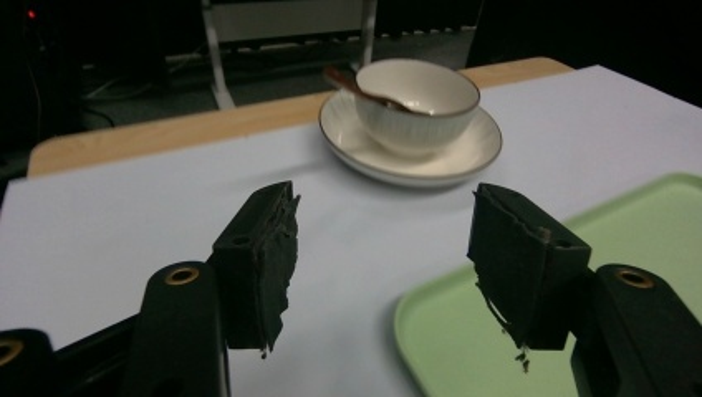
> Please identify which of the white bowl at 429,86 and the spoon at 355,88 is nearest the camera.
spoon
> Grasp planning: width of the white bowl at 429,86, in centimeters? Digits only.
10.4
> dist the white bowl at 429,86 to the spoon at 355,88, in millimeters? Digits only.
95
